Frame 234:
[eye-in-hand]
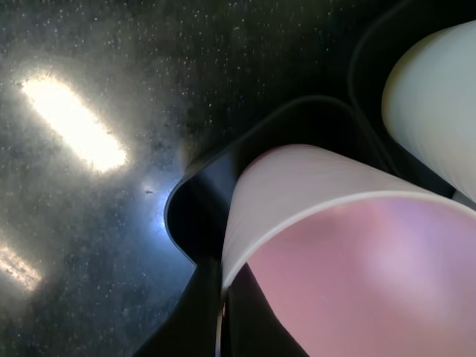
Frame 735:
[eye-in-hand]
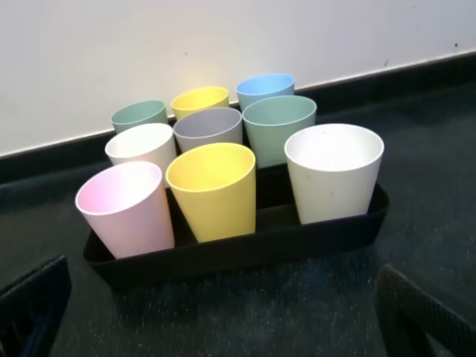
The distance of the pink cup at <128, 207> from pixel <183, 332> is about 10.5 cm.
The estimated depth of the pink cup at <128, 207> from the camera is 23.8 cm.
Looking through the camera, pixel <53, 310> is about 8.5 cm away.
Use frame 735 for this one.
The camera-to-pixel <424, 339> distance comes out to 8.9 cm.
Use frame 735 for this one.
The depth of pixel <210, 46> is 47.3 cm.
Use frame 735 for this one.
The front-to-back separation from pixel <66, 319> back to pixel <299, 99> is 11.9 cm.
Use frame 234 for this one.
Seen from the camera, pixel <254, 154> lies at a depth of 16.5 cm.
